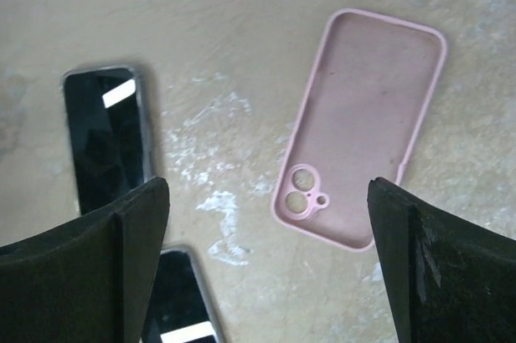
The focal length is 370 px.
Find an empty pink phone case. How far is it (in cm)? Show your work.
Pixel: (367, 117)
Edge pixels: (315, 238), (395, 17)
Size in the image = sqrt((395 - 315)**2 + (238 - 17)**2) = 235 px
Physical size ~ 15.7 cm
Distance from the camera = focal length * physical size / size in the image = 370 * 15.7 / 235 = 24.7 cm
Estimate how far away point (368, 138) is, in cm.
24.4
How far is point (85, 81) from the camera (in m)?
0.284
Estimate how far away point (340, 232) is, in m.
0.256
